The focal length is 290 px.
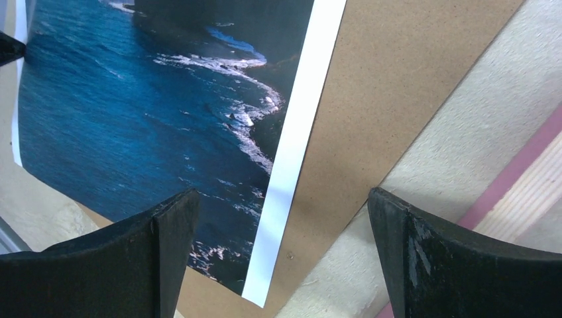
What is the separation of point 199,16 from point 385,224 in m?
0.156

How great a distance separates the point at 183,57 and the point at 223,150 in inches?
2.54

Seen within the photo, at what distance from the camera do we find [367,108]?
0.470 ft

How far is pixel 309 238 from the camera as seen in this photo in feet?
0.554

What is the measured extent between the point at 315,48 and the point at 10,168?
34.0 centimetres

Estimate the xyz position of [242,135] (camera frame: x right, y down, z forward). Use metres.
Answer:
(-0.027, -0.017, 0.174)

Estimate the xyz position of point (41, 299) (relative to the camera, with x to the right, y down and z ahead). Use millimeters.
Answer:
(-48, 27, 56)

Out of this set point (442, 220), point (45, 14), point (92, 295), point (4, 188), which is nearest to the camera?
point (92, 295)

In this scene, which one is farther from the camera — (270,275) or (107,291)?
(270,275)

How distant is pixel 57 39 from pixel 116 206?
0.465 feet

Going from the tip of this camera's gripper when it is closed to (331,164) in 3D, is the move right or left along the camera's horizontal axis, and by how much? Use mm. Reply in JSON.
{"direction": "right", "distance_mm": 26}

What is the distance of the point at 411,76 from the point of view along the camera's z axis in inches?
5.23

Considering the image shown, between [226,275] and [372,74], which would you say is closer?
[372,74]

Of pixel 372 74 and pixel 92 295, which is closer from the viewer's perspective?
pixel 92 295

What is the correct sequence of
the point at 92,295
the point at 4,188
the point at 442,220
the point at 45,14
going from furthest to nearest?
1. the point at 4,188
2. the point at 45,14
3. the point at 442,220
4. the point at 92,295

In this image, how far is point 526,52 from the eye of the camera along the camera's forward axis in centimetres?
11.7

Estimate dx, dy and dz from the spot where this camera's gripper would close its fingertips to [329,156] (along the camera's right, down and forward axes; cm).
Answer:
(2.5, -1.9, 0.6)

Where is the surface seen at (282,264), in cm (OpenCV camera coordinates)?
(-0.2, 6.3, 18.0)

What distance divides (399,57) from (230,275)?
0.169 m

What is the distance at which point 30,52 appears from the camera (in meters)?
0.245

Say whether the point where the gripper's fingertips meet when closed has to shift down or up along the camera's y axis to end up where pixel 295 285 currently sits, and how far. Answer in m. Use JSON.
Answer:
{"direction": "down", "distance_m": 0.060}

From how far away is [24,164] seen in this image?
0.913 feet

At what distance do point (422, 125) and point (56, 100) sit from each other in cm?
28.3

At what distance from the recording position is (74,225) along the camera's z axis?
0.267 meters

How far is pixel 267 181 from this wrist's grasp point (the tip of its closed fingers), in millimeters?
25

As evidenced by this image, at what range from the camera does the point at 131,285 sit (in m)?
0.085

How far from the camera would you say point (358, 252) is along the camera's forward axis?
15.9cm
